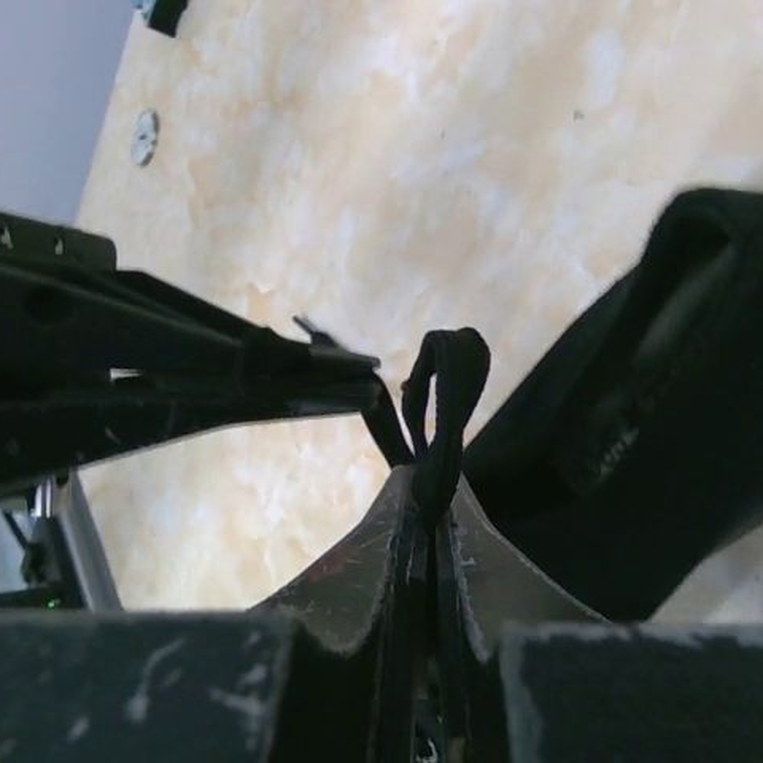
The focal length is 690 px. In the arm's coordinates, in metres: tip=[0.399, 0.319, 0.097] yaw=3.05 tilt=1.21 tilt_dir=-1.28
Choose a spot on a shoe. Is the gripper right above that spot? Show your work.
Shoe: pixel (712, 390)
Where the gripper would land: (618, 490)
Gap right in the picture ≈ 0.054 m
Gap up in the picture ≈ 0.016 m
Picture right, in the arm's axes = (cos(yaw), sin(yaw)) = (cos(3.05), sin(3.05)) = (-0.996, 0.091)
Picture up, in the arm's axes = (-sin(yaw), cos(yaw)) = (-0.091, -0.996)
Move = gap right · picture right + gap up · picture up = 0.054 · (-0.996, 0.091) + 0.016 · (-0.091, -0.996) = (-0.055, -0.011) m
Goal = tip + move = (0.399, 0.319) + (-0.055, -0.011) = (0.344, 0.308) m
Distance to move = √((-0.055)² + (-0.011)²) = 0.056 m
Lined up (within 0.02 m)? 0.056 ≥ 0.02, so no
